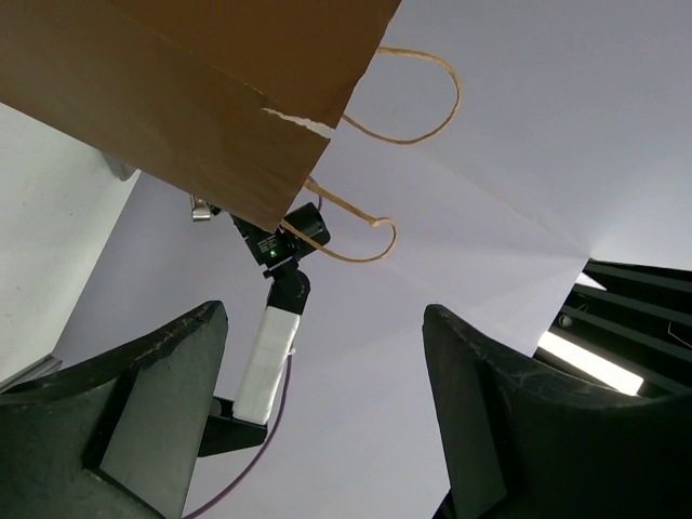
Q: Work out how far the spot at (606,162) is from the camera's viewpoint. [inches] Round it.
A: Maybe 23 inches.
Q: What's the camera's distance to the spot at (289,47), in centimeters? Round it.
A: About 20 centimeters from the camera.
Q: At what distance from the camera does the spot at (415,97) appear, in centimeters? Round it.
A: The camera is 69 centimeters from the spot at (415,97).
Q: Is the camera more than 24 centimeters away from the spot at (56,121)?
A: yep
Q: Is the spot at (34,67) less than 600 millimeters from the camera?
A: yep
